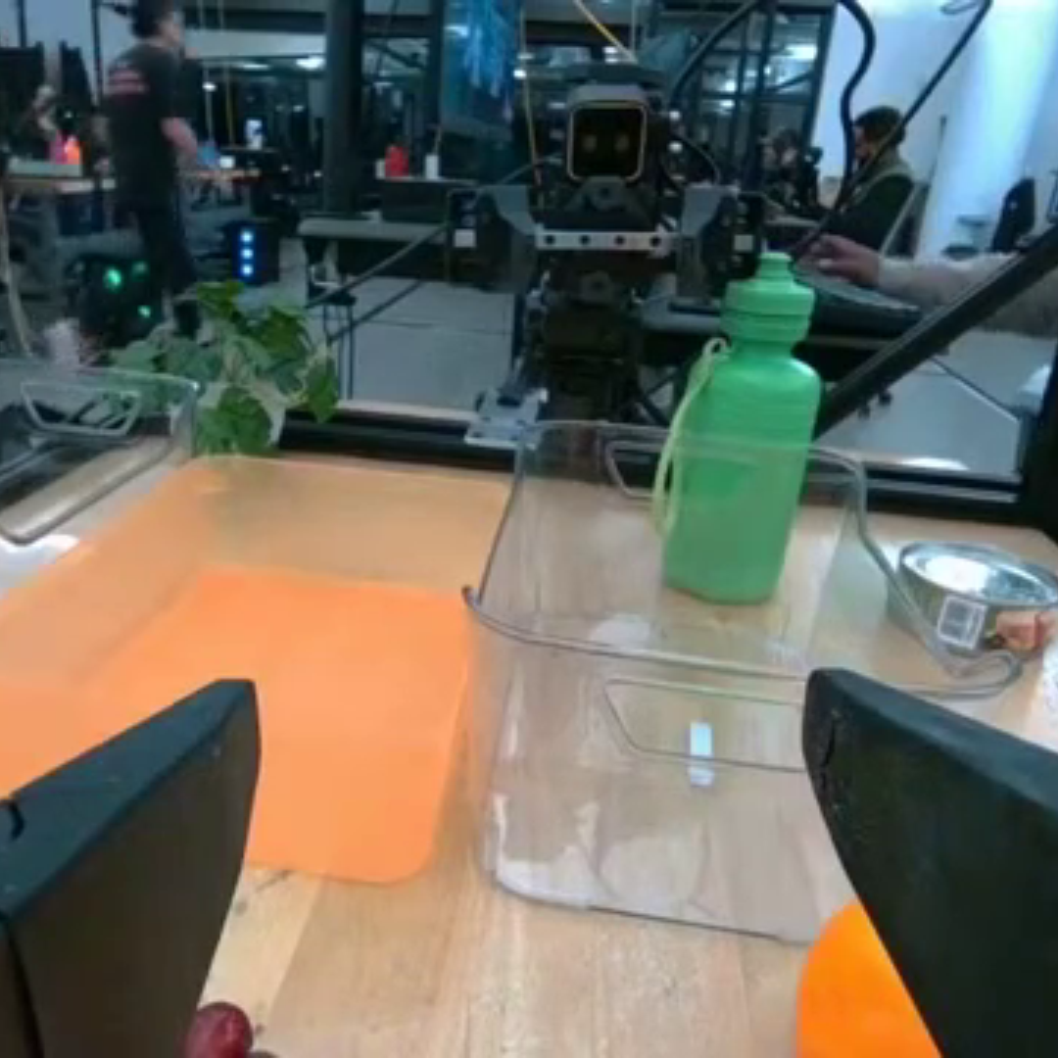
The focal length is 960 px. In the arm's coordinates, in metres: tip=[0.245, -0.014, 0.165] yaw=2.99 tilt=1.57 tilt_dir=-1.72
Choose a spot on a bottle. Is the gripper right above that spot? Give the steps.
Bottle: at (721, 465)
Where the gripper would land: below the image
Error right in the image ≈ 0.144 m
Error up in the image ≈ 0.400 m
Image right, in the arm's axes = (cos(yaw), sin(yaw)) = (cos(2.99), sin(2.99)) = (-0.989, 0.151)
Image up, in the arm's axes = (-sin(yaw), cos(yaw)) = (-0.151, -0.989)
Move = error right × image right + error up × image up = 0.144 × (-0.989, 0.151) + 0.400 × (-0.151, -0.989) = (-0.203, -0.374) m
Goal = tip + move = (0.245, -0.014) + (-0.203, -0.374) = (0.042, -0.388) m
Distance to move = √((-0.203)² + (-0.374)²) = 0.426 m
Lined up (within 0.02 m)? 0.426 ≥ 0.02, so no
